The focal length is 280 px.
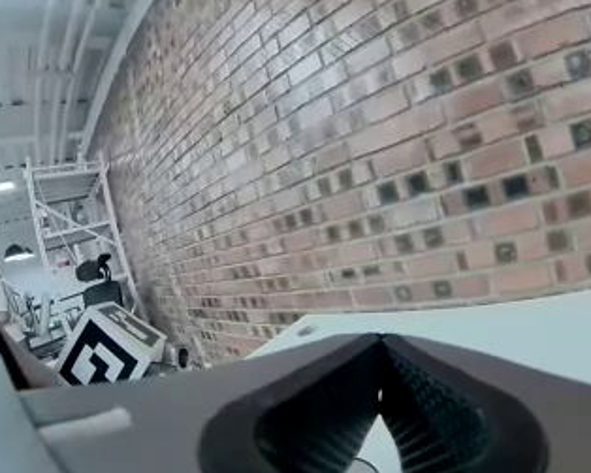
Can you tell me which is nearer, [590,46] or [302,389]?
[302,389]

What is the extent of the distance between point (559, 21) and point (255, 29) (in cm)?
80.5

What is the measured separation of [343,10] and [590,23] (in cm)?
52.8

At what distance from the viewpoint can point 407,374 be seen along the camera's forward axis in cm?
8.7

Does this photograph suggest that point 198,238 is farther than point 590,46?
Yes

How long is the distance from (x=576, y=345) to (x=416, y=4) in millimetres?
689

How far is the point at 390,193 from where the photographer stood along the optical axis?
59.1cm

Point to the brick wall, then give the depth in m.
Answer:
[535, 8], 0.278 m

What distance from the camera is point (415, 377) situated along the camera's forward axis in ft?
0.271

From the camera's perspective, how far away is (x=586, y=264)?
342 millimetres

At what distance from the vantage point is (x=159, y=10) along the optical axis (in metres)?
1.203

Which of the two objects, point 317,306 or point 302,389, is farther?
point 317,306

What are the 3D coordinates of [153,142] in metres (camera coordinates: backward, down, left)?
(-1.432, -0.455, 0.749)

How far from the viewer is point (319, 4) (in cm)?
58.4

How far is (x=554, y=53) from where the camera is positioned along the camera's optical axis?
28.5 cm

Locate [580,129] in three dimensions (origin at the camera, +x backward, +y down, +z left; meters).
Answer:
(-0.294, -0.171, -0.461)

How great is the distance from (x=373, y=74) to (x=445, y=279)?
0.480 m

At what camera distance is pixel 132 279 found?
2354mm
